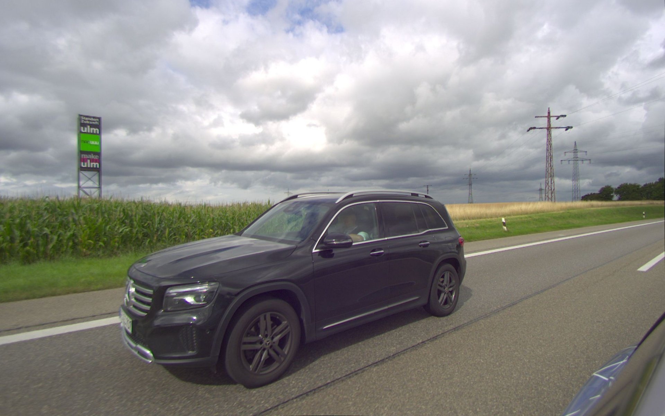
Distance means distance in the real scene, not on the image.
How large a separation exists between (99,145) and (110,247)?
78.4m

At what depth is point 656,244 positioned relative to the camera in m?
13.2

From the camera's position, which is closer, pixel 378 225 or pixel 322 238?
pixel 378 225

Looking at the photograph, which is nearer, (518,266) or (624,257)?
(518,266)

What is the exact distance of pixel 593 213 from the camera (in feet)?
131

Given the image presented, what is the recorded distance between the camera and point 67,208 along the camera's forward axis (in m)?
11.4

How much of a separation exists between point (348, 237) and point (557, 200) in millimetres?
52909

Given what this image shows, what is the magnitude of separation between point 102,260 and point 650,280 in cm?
1287

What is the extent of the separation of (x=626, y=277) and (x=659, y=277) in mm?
727

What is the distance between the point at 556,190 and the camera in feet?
170

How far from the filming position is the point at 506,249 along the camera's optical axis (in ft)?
38.7

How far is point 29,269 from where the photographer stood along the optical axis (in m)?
7.91

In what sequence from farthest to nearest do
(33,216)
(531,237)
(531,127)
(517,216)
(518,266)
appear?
(531,127) > (517,216) > (531,237) > (33,216) > (518,266)

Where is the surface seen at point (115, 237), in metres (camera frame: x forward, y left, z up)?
(10.56, 6.53, -1.01)

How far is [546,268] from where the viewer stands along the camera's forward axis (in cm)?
819

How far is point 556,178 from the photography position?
171 ft

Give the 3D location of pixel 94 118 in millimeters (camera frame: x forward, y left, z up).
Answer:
(73894, 50271, 17629)

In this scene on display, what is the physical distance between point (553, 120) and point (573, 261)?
5323 cm

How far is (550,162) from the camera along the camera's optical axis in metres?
52.1

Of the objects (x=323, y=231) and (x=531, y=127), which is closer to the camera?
(x=323, y=231)

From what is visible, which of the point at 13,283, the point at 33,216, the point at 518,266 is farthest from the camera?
the point at 33,216

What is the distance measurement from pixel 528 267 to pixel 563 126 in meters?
55.4

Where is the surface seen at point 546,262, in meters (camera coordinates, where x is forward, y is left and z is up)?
(9.05, -5.74, -1.47)
